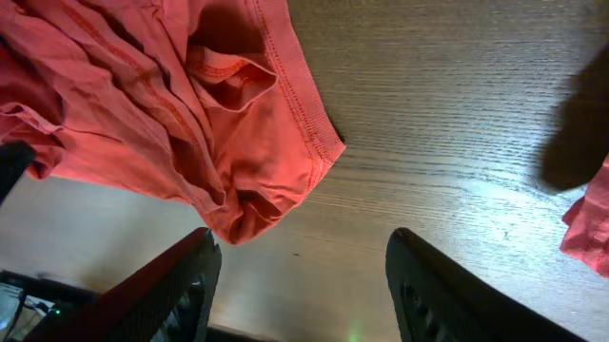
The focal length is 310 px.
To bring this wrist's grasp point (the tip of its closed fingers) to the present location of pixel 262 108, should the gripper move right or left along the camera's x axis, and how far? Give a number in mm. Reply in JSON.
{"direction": "left", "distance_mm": 27}

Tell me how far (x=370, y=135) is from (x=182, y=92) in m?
0.123

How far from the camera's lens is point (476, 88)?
0.560ft

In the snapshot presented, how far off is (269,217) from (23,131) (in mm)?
223

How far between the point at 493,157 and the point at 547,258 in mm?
98

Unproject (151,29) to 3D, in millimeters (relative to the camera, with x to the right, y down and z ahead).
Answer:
(-87, -82, 178)

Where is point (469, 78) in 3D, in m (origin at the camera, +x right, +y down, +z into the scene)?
(0.092, -0.050, 0.169)

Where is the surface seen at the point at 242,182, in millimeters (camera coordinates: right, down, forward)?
(-48, 10, 247)

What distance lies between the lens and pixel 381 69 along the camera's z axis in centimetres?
18.0

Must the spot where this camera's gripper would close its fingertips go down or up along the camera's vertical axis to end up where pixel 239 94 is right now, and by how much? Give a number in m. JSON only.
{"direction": "up", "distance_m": 0.081}

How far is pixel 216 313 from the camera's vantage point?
42.9cm

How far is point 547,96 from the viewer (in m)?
0.163

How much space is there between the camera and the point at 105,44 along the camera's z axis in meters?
0.188

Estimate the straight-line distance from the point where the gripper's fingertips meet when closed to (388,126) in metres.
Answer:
0.134

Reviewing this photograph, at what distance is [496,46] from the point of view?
0.157m

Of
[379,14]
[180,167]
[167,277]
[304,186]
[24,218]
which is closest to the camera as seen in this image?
[167,277]

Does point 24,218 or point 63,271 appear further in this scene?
point 63,271

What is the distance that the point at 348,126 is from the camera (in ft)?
0.680

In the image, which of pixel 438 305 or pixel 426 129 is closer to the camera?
pixel 438 305

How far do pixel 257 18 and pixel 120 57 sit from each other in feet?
0.296

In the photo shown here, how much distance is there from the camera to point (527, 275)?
23.5 cm

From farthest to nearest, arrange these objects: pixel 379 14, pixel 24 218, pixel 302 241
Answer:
pixel 24 218, pixel 302 241, pixel 379 14

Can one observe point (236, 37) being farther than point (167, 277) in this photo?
Yes

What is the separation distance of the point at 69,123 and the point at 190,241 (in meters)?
0.246

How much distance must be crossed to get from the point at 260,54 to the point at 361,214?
0.467 feet

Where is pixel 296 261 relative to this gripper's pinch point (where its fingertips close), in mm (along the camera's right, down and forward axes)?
(-5, 57, 214)

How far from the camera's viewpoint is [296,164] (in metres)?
0.230
